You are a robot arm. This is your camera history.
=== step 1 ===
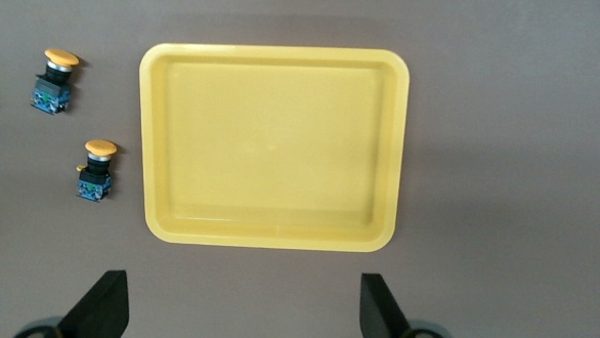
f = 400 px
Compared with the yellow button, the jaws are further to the right in the image.
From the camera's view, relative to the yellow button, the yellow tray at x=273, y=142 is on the right.
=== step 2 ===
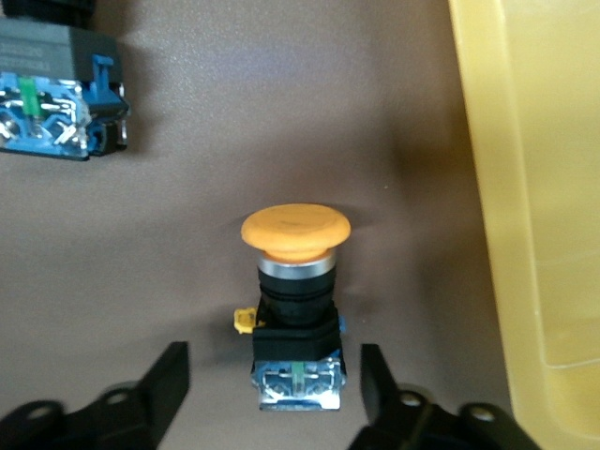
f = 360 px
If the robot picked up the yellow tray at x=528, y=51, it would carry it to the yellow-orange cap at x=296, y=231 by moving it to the left in the frame.
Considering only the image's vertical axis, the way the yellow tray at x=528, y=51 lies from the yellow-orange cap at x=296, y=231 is up.
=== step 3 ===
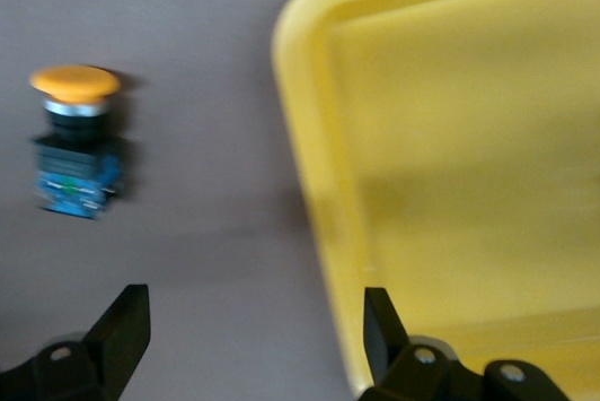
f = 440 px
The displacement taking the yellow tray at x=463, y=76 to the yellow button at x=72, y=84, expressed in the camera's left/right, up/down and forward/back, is 7.7 inches left, 0.2 inches down and 0.4 inches back.
